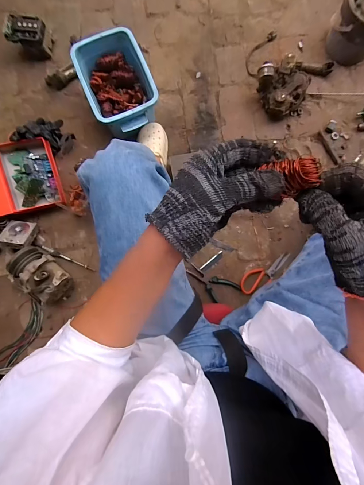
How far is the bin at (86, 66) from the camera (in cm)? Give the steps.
Edges: (93, 34), (135, 136)
True span ≈ 33.9 cm
Span in the image = √((135 - 93)² + (136 - 34)²) = 110 px
Focal length ≈ 260 px
Distance = focal length · true span / span in the image = 260 · 33.9 / 110 = 80.1 cm
